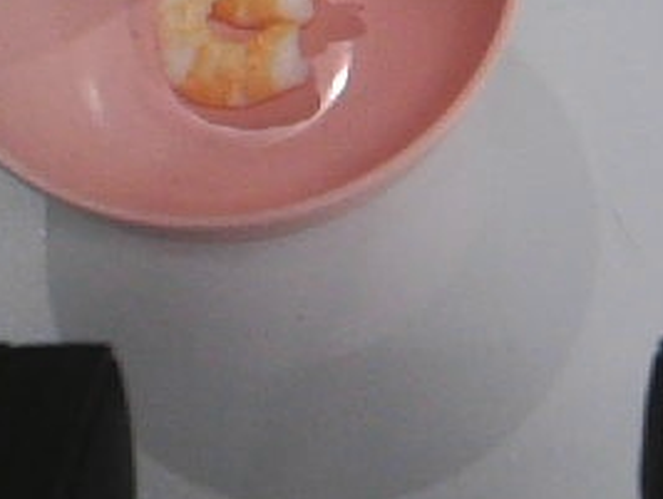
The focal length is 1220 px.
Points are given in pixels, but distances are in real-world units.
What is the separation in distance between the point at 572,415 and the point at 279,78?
0.353 ft

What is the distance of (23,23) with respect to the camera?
295 mm

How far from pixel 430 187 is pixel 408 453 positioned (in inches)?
2.60

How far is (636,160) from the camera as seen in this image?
0.31 m

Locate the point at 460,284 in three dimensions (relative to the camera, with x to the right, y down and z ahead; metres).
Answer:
(0.032, 0.008, 0.302)

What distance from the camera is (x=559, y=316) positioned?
29.8 cm

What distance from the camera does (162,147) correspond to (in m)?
0.30

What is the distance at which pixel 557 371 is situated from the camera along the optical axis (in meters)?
0.29

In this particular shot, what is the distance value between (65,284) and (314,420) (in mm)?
71

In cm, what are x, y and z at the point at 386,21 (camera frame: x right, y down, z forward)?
(1.4, -5.8, 30.8)

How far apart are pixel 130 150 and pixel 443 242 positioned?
8.1cm

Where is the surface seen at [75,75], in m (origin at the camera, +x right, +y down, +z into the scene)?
(-0.064, -0.043, 0.304)

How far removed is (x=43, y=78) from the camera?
0.968ft

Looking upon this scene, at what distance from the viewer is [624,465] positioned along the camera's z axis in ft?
0.94

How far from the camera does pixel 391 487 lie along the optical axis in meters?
0.29

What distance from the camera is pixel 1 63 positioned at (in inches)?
11.10
